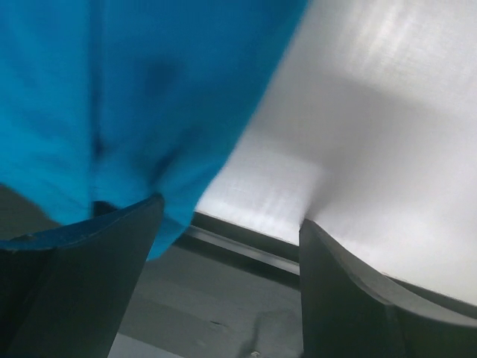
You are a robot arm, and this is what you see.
From the fingertips, how far forward (along the gripper axis) is the blue fabric near (130, 97)? -> 32 mm.
Which way is the blue fabric near (130, 97) from the gripper, left or right? -> Left.
